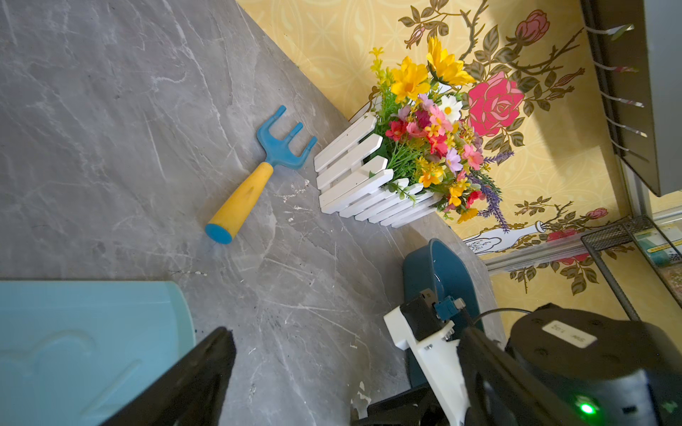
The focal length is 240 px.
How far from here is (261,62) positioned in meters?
0.38

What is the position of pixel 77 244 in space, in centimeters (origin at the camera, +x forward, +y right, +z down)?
(16.0, -17.8, 2.4)

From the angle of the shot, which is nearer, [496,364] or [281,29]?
[496,364]

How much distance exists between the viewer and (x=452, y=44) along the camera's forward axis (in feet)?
1.38

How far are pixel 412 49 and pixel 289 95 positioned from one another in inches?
9.37

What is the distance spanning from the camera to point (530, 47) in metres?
0.41

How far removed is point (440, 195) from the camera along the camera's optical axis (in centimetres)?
35.9

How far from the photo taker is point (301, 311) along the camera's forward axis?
26.0cm

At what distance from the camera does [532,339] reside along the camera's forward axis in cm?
14.3

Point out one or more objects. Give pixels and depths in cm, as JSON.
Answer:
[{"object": "dark teal storage box", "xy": [442, 272], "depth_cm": 49.9}, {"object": "pale blue scoop", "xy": [74, 332], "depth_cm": 14.3}]

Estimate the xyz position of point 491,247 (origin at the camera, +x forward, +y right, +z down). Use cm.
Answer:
(82.8, 51.8, 13.1)

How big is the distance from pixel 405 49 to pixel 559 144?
1.342 feet

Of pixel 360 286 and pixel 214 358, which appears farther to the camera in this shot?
pixel 360 286

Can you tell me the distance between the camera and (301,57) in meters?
0.46

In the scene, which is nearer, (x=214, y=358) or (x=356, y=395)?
(x=214, y=358)

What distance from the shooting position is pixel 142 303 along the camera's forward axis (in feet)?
0.56

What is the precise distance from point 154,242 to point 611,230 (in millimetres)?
1015

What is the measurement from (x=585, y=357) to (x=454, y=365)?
9.4cm
